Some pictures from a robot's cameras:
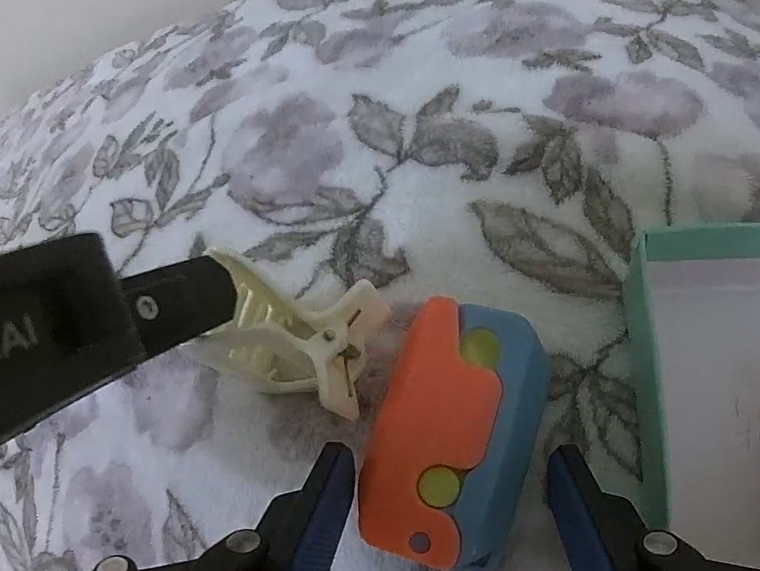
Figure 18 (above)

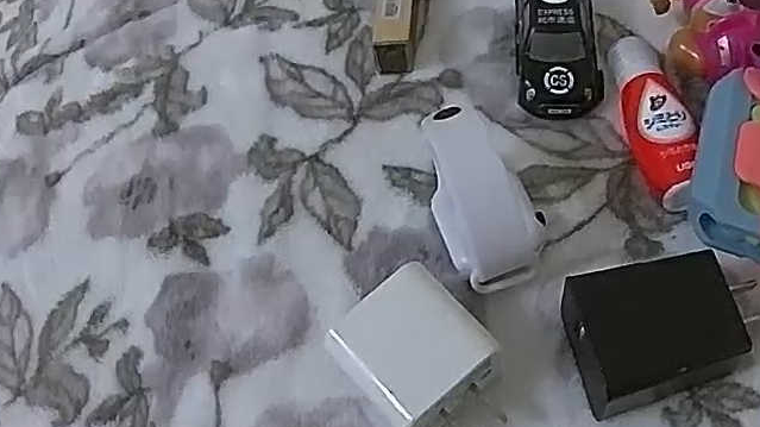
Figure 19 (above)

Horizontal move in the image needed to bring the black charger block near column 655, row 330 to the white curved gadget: left.
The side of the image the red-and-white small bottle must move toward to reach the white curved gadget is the left.
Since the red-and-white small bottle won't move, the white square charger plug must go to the right in the image to meet it.
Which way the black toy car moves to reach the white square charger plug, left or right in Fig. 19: left.
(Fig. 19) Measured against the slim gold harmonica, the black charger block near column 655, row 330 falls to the right in the image.
